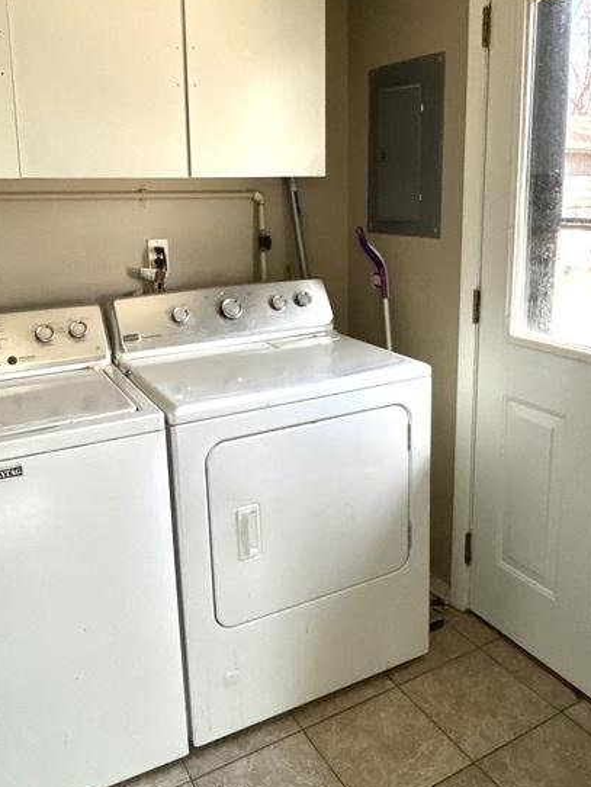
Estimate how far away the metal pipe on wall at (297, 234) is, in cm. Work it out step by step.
Endpoints: (291, 179), (304, 278)
True size ≈ 34.7 cm
Size in the image = √((304 − 291)² + (278 − 179)²) = 100 px
Focal length ≈ 700 px
Distance from the camera = focal length × true size / size in the image = 700 × 34.7 / 100 = 242.9 cm
